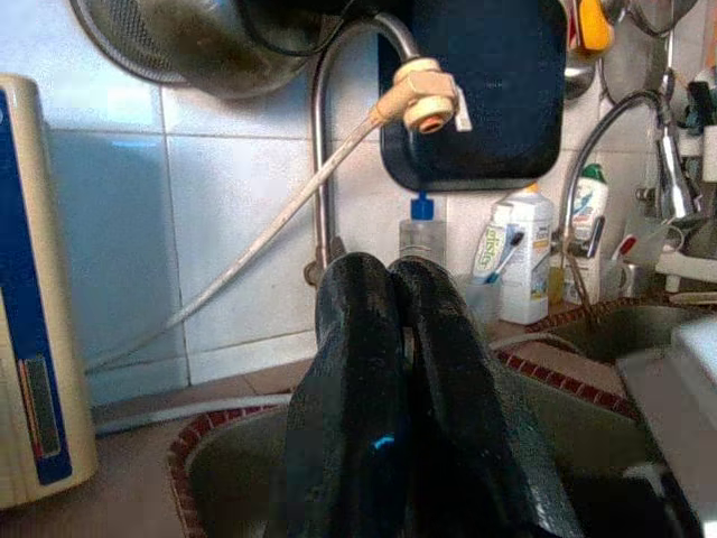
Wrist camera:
Which is the closer of the two, pixel [575, 18] or pixel [132, 20]? Tell me briefly.
Answer: Of pixel [575, 18] and pixel [132, 20], the shallower in depth is pixel [132, 20].
How far off is pixel [398, 157] from whoever took this picture? Tell me briefly.
Answer: From the viewpoint of this photo, pixel [398, 157] is 0.594 m away.
Give the depth of pixel [415, 184] relative to the camera. Tell me briefly.
Answer: The estimated depth of pixel [415, 184] from the camera is 0.619 m.
